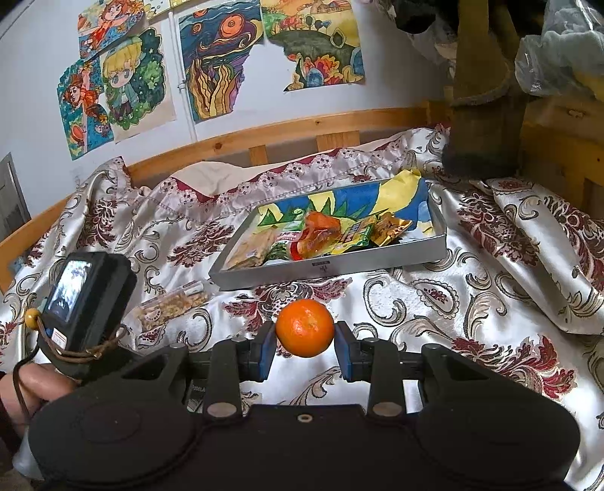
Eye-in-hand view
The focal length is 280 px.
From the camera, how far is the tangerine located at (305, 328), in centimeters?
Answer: 13.3 centimeters
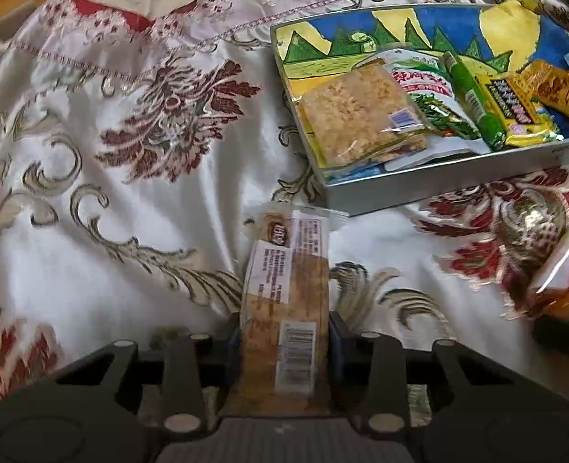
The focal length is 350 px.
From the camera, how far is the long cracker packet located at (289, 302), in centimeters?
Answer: 14.7 centimeters
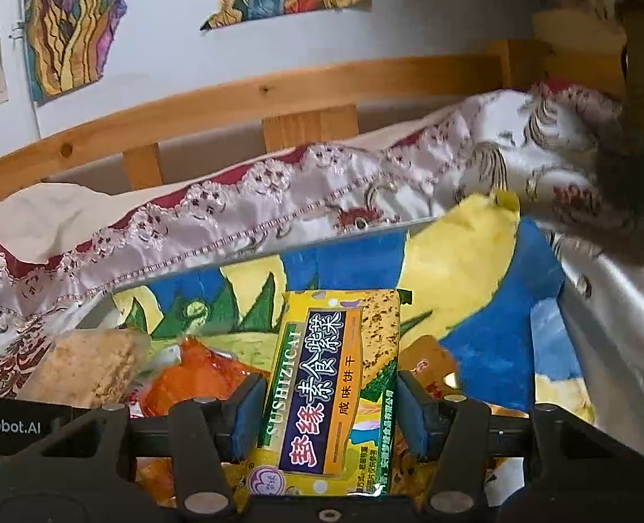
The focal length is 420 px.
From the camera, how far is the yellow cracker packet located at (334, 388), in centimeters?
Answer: 13.6 centimeters
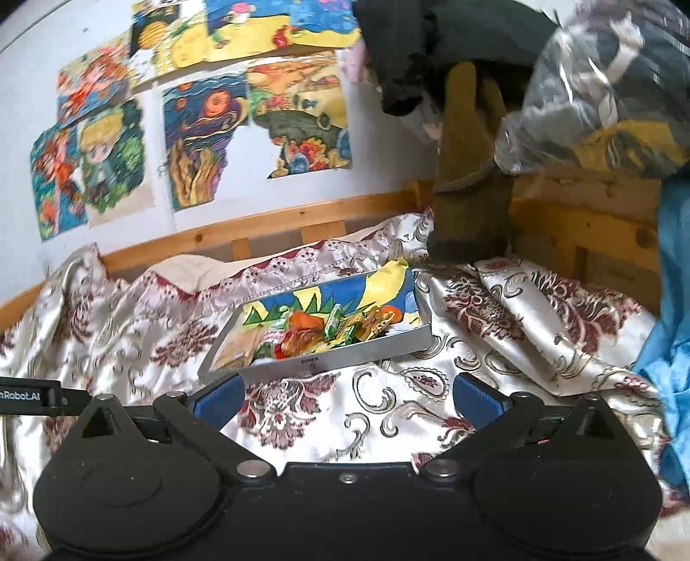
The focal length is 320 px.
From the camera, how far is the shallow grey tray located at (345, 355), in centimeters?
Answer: 42.8 centimeters
